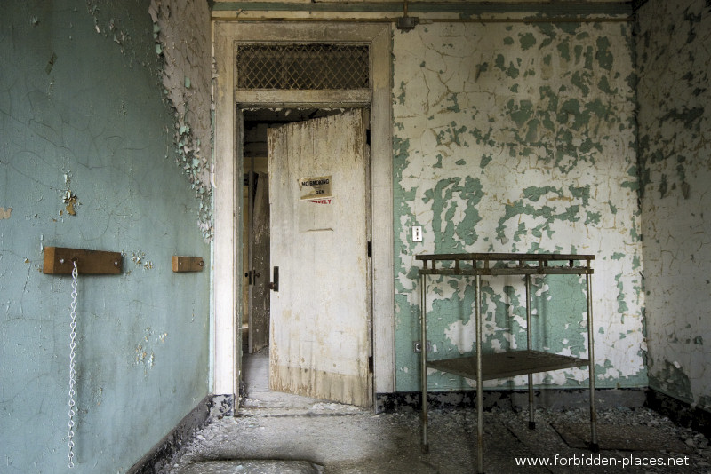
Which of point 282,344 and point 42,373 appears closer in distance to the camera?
point 42,373

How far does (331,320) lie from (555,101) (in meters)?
2.30

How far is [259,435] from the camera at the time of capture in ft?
7.92

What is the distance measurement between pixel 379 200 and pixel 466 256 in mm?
1061

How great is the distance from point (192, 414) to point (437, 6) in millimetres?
3191

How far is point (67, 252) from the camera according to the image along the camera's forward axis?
4.17 ft

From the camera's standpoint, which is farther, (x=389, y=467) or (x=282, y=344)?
(x=282, y=344)

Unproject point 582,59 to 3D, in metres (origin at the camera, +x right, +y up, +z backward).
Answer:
(1.66, 1.30, -2.88)

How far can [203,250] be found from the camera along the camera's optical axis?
2.62 meters

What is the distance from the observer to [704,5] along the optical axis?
2.32 metres

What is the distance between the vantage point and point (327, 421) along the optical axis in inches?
103

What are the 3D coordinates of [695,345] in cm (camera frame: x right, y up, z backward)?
(208, -66, -241)

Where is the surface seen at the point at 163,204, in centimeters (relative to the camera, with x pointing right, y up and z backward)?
(-99, 17, -204)

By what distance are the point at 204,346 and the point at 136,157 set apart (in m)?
1.41

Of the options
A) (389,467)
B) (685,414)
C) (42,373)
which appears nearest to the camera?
(42,373)

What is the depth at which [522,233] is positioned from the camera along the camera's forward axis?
2.82 meters

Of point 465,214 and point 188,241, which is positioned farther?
point 465,214

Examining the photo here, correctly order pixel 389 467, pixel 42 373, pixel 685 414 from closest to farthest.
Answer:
pixel 42 373
pixel 389 467
pixel 685 414

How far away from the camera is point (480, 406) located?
188 centimetres

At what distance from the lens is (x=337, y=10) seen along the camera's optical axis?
285 centimetres

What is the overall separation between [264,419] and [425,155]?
2.14m

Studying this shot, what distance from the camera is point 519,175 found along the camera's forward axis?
284 cm

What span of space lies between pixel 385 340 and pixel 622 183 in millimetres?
2053
